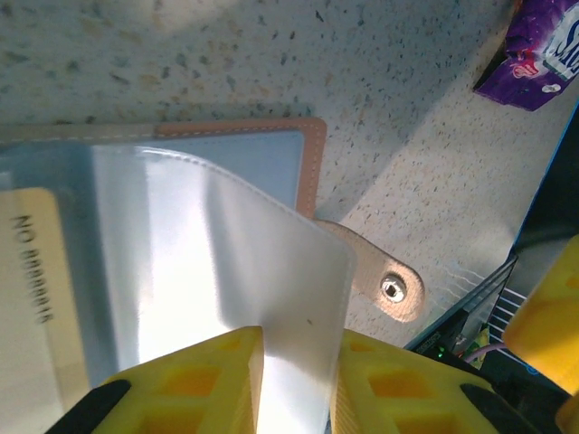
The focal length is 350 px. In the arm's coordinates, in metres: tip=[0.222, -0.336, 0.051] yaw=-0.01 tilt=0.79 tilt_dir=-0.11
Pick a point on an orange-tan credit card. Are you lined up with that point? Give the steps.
Orange-tan credit card: at (36, 298)
Where the gripper would land if it went straight down: (210, 276)
Error right in the image ≈ -0.044 m
Error up in the image ≈ 0.025 m, ignoring height (the point only appears below the landing spot because of the viewpoint)
Image right, in the arm's axes = (cos(yaw), sin(yaw)) = (cos(-0.01), sin(-0.01)) = (1.000, -0.010)
Image up, in the arm's axes = (-sin(yaw), cos(yaw)) = (0.010, 1.000)
Move = error right × image right + error up × image up = -0.044 × (1.000, -0.010) + 0.025 × (0.010, 1.000) = (-0.044, 0.025) m
New position = tip + move = (0.222, -0.336) + (-0.044, 0.025) = (0.178, -0.311) m
Length of the move = √((-0.044)² + 0.025²) = 0.051 m
Lined up (within 0.02 m)? 0.051 ≥ 0.02, so no
